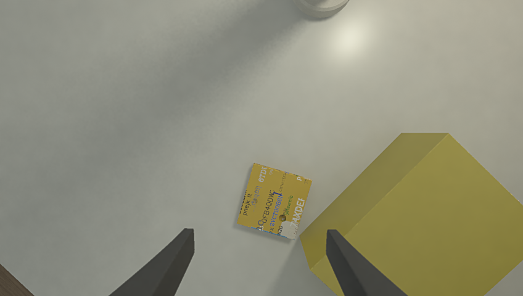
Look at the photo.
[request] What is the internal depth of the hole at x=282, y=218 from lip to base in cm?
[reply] 0.7
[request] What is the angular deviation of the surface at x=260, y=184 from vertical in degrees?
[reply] 90
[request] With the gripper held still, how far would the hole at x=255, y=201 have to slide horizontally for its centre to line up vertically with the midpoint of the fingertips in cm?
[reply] 3.1
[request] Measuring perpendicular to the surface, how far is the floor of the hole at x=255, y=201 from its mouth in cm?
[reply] 0.3
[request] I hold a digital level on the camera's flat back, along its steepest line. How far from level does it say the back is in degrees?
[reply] 4
